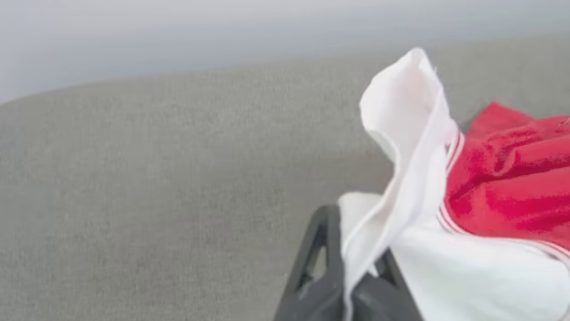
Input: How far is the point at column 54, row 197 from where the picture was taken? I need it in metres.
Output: Around 0.447m
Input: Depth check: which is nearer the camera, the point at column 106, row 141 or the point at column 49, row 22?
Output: The point at column 106, row 141
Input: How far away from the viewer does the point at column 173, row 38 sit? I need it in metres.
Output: Around 0.607m
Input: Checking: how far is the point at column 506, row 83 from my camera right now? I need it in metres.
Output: Around 0.495m
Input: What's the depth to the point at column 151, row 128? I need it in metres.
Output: Around 0.479m
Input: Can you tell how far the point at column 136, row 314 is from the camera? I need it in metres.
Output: Around 0.386m
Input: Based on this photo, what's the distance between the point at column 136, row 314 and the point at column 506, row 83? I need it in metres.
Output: Around 0.448m
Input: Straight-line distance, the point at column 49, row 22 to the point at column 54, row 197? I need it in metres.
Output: Around 0.240m
